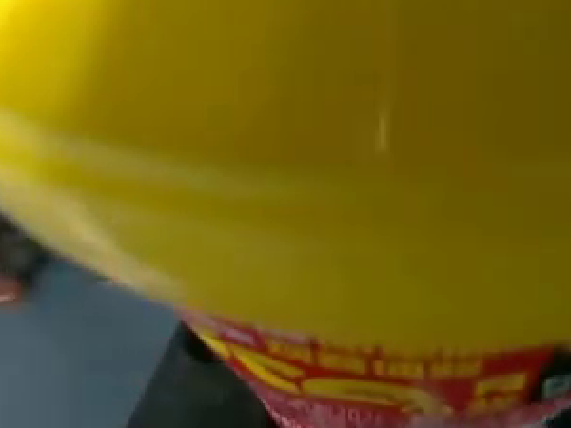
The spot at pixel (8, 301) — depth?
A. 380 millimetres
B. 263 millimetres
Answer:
A. 380 millimetres
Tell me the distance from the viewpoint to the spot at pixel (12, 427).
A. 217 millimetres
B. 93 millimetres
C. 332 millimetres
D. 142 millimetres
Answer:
C. 332 millimetres
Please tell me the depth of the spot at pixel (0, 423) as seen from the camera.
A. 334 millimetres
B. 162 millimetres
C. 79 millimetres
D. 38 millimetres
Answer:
A. 334 millimetres
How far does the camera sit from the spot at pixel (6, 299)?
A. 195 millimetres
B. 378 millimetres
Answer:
B. 378 millimetres
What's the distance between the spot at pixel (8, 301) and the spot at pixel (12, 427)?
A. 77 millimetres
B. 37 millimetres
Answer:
A. 77 millimetres
